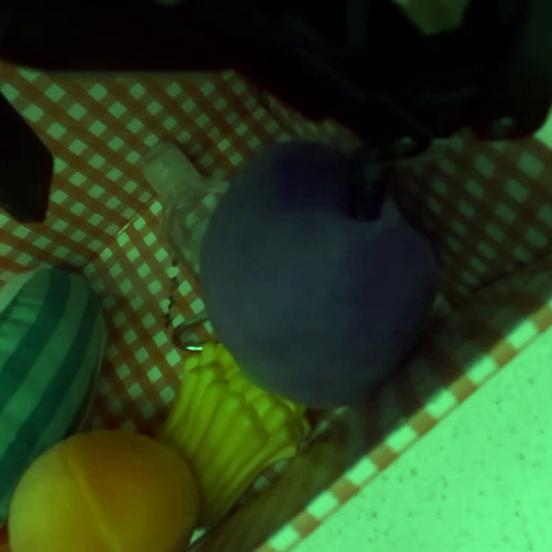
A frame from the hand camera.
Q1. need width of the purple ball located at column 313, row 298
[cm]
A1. 6.4

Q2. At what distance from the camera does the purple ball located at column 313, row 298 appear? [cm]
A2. 14.9

